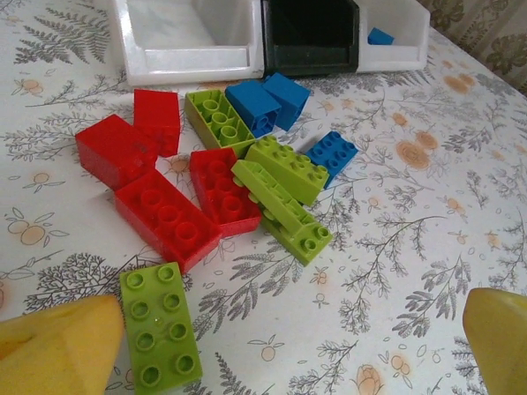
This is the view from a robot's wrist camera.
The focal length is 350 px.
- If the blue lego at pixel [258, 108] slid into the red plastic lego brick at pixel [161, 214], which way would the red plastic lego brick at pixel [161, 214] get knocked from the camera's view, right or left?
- Left
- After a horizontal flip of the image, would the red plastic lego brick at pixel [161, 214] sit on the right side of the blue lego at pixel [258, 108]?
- Yes
